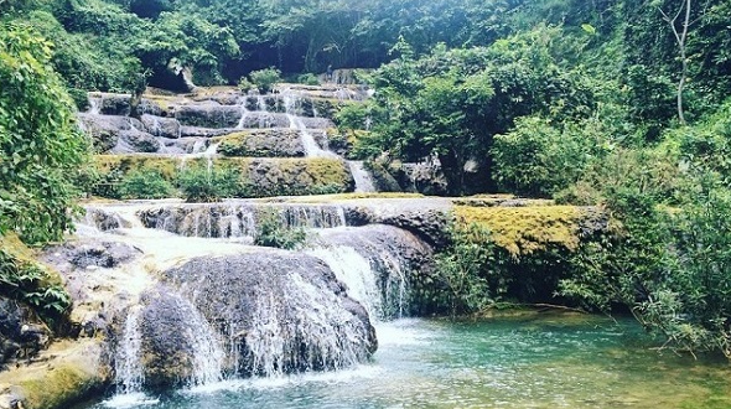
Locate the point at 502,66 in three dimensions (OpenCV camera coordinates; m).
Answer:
(4.14, -4.18, 18.33)

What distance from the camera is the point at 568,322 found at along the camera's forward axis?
1160 cm

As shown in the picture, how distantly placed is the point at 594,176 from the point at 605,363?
6.75m

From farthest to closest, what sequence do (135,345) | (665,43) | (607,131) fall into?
(665,43), (607,131), (135,345)

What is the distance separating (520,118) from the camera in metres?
17.1

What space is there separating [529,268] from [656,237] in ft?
9.32

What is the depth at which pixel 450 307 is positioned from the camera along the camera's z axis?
1267 centimetres

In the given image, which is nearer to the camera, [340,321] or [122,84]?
[340,321]

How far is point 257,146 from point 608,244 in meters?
13.4

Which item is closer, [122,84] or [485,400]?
[485,400]

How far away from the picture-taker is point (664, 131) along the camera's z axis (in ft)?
55.2

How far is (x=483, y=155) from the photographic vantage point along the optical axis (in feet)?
61.3

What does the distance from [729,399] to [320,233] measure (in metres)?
7.62

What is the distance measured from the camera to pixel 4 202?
18.6 ft

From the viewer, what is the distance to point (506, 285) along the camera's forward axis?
13.1m

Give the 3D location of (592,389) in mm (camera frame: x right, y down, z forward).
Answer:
(2700, 2200, 7184)

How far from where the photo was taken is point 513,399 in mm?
6876

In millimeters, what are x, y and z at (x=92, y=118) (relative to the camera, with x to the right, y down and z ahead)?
(-9833, -3099, 21947)

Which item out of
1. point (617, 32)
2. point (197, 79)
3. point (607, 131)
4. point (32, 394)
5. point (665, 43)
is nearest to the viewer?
point (32, 394)

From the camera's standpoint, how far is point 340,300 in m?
9.08

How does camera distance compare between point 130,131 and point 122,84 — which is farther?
point 122,84

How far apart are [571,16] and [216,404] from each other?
2799 centimetres

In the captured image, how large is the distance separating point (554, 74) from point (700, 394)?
13.4m
